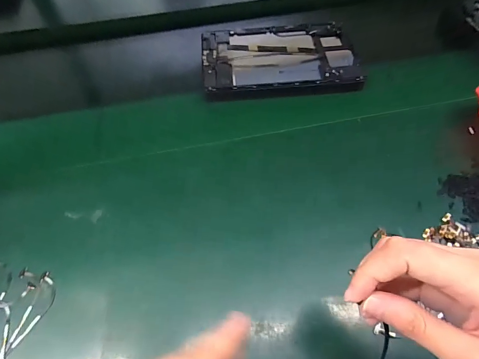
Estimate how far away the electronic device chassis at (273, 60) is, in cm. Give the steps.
Edge pixels: (201, 65), (356, 55)
Actual size ≈ 24.7 cm
Apparent size = sqrt((356 - 201)^2 + (65 - 55)^2) = 155 px
Focal length ≈ 300 px
Depth = focal length * actual size / apparent size = 300 * 24.7 / 155 = 47.8 cm
